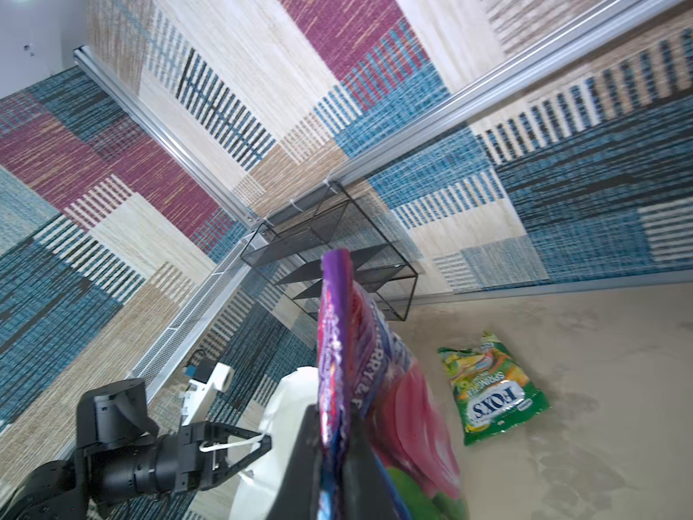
> For the spot at pixel column 245, row 411 and the spot at pixel column 233, row 57, which is farther from the camera?
spot at pixel column 245, row 411
> Need depth of the spot at pixel column 261, row 465 from the camera. Use millimeters. Digits only.
389
> I want to know how far the spot at pixel column 606, row 195 is from the camera. Use millimeters. Digits only.
452
> depth from camera for the spot at pixel column 225, row 92
Use millimeters. Digits only.
576
> If you measured straight from the spot at pixel column 137, row 394 to the spot at pixel column 233, row 57 with a ruler, what would you get? Use millimeters. Digits only.
528
